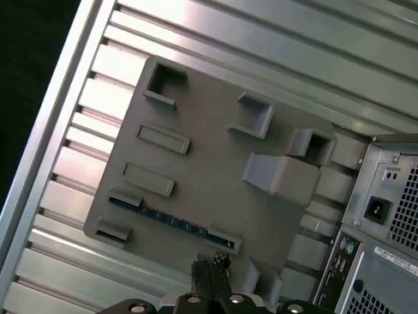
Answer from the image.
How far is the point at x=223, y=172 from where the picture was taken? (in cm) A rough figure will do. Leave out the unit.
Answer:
37
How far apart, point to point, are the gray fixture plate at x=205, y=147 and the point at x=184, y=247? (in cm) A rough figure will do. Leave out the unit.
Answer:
11
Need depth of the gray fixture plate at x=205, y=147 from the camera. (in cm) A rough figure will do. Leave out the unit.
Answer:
37
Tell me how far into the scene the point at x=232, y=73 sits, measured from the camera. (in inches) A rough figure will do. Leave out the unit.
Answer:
15
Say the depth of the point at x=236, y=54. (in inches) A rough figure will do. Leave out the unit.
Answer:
15
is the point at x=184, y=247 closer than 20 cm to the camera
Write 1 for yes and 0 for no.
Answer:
0
